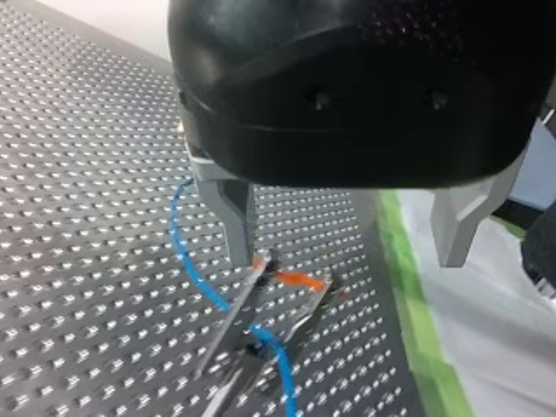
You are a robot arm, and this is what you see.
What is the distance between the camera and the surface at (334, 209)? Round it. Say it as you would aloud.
sixty-two centimetres
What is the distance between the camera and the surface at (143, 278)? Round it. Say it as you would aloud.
thirty-nine centimetres
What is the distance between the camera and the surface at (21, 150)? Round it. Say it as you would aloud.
forty-five centimetres
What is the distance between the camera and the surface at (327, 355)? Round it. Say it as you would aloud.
forty-one centimetres
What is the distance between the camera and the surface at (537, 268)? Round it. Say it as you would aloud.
eighty-three centimetres
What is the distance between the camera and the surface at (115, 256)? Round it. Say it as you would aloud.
forty centimetres
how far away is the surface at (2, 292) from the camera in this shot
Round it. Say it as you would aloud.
thirty-three centimetres
